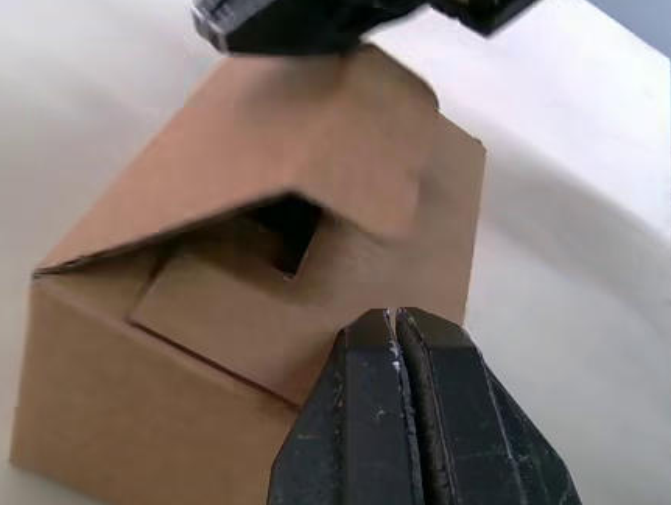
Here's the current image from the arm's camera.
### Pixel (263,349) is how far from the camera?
The depth is 93 mm.

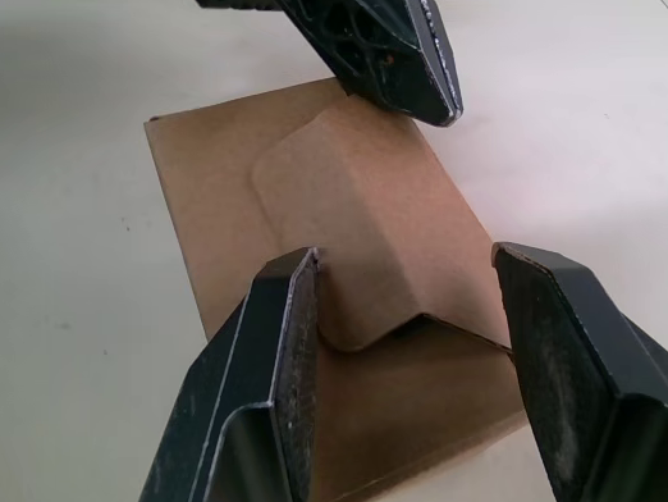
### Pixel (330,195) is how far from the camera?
The depth is 116 mm.

